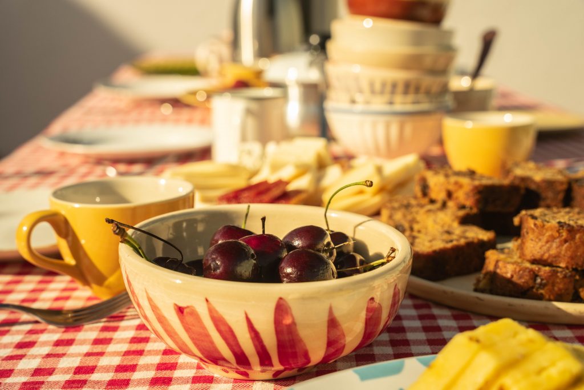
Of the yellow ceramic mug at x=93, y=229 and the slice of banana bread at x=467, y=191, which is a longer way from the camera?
The slice of banana bread.

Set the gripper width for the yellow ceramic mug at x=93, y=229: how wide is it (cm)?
About 7.7 centimetres.

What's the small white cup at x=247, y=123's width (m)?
About 0.073 metres.

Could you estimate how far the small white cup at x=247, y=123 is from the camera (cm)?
About 96.0 centimetres.

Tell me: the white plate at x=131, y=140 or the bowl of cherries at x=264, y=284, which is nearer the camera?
The bowl of cherries.

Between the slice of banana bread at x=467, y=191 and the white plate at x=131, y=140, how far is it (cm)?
About 45.3 centimetres.

